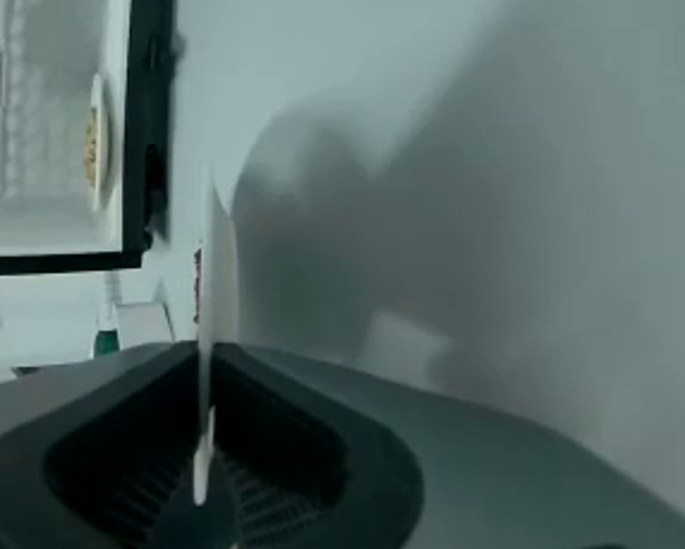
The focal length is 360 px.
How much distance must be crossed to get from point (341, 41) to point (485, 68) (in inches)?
2.51

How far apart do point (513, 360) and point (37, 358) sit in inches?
101.07

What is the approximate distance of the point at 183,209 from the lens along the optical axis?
12.17 inches

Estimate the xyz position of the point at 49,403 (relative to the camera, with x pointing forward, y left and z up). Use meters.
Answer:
(0.059, 0.056, -0.031)

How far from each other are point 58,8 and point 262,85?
43.1 cm

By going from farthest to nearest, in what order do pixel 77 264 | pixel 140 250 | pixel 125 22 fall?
pixel 140 250 → pixel 77 264 → pixel 125 22

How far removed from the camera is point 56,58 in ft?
1.068

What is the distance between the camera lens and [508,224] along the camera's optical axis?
9.9cm

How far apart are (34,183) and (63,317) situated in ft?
6.185

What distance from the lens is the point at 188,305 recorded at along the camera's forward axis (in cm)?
33.4

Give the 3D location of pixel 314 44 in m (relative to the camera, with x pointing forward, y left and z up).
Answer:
(0.139, 0.007, 0.099)

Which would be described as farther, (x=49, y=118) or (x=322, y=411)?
(x=49, y=118)

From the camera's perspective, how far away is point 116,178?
288 millimetres

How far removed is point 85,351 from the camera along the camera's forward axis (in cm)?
191.7

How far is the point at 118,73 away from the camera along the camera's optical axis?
0.250 metres

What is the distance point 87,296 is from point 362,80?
2071 millimetres

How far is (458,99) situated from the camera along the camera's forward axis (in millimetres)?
101

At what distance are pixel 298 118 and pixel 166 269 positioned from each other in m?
0.295

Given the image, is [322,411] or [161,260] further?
[161,260]

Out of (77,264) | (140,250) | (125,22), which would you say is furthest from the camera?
(140,250)

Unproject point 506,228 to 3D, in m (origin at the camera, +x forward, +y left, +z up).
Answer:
(0.100, -0.044, 0.010)

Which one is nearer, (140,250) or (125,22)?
(125,22)

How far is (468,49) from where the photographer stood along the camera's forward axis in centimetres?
9.4
